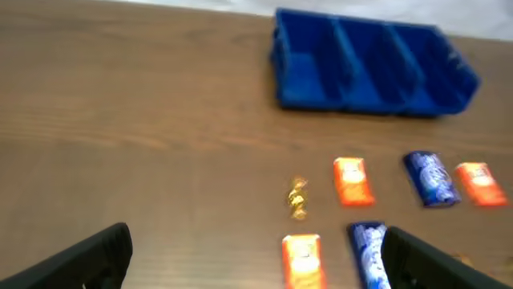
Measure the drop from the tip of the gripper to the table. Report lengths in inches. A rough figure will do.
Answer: ~7 inches.
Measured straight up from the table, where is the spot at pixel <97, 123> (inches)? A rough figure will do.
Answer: ~0 inches.
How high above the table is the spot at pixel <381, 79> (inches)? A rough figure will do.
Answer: ~1 inch.
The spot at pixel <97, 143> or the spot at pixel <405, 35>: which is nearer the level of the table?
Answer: The spot at pixel <97, 143>.
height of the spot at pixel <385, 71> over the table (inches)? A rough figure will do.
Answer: ~2 inches.
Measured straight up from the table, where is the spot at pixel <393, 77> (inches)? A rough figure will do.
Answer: ~2 inches.
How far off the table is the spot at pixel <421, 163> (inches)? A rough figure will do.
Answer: ~1 inch.
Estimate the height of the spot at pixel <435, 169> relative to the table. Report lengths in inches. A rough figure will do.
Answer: ~1 inch.
